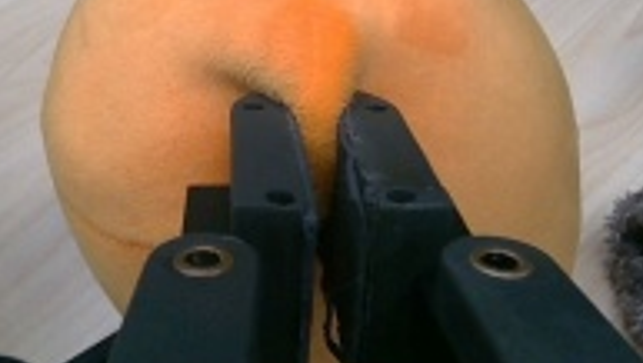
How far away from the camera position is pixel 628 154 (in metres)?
0.272

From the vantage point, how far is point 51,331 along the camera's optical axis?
0.726ft

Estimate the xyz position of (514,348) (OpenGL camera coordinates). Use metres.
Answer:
(0.016, -0.014, -0.063)

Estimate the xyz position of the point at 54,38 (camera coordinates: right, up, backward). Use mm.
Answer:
(-120, 64, -311)

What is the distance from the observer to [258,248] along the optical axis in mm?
79

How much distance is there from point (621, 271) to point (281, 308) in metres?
0.179

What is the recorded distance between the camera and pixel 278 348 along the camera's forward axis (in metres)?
0.082

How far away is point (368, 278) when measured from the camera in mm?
81

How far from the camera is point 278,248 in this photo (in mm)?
79

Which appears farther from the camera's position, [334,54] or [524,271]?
[334,54]

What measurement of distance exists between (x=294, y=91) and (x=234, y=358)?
0.159 ft

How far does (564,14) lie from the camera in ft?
1.059

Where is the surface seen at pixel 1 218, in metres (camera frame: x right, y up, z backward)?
(-0.113, -0.013, -0.248)

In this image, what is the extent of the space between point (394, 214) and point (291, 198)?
0.011 metres

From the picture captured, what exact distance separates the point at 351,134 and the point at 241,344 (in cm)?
3.9

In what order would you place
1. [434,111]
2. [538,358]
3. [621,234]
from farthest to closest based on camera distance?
[621,234]
[434,111]
[538,358]

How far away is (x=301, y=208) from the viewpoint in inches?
3.08

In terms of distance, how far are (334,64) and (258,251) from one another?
0.110 feet

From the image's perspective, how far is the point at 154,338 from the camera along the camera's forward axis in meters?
0.061

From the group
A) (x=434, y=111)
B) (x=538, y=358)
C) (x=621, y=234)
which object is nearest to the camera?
(x=538, y=358)

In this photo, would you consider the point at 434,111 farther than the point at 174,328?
Yes

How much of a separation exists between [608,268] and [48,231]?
0.184m
